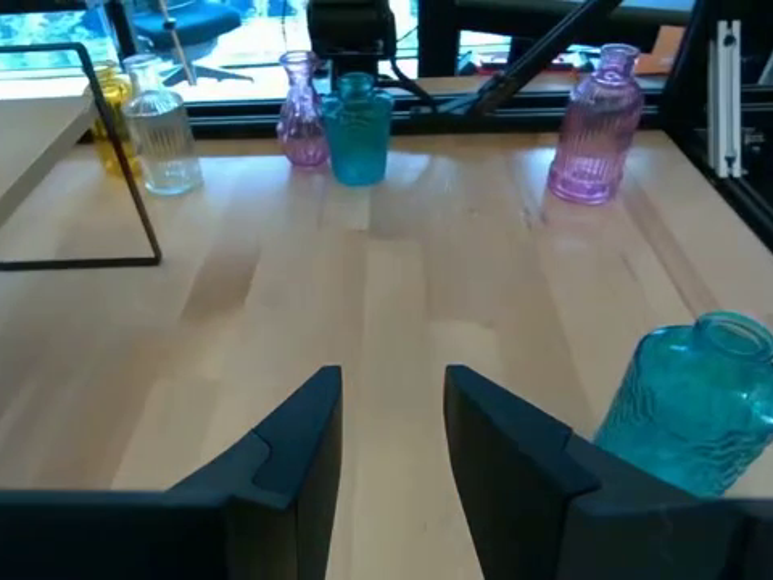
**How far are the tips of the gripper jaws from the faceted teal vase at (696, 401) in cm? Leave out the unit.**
17.7

